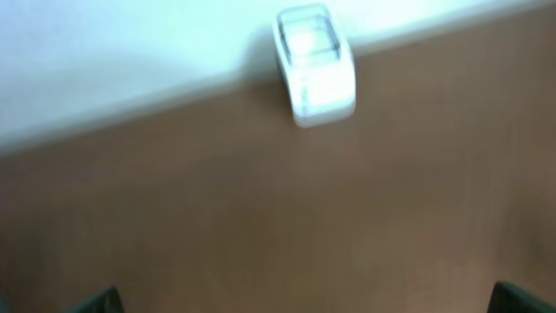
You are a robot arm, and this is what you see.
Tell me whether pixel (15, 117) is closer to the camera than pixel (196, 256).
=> No
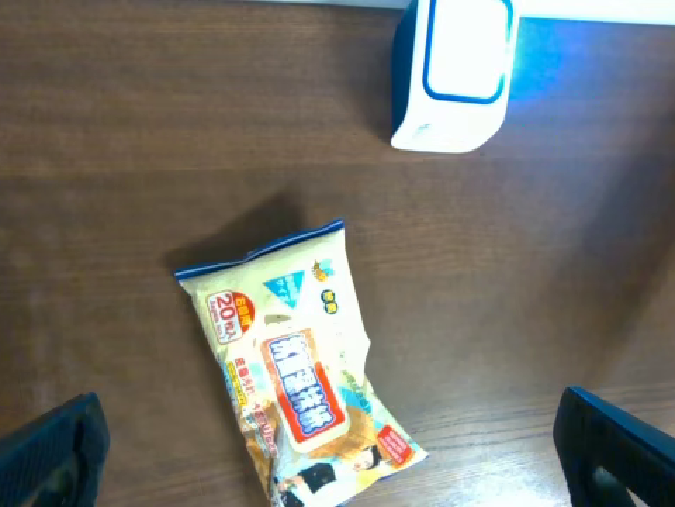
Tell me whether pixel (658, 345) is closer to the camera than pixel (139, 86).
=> No
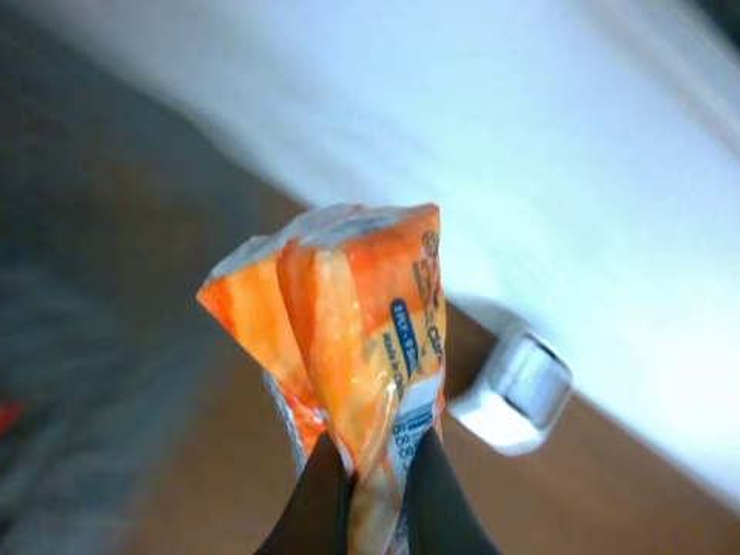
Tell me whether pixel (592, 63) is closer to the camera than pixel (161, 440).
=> Yes
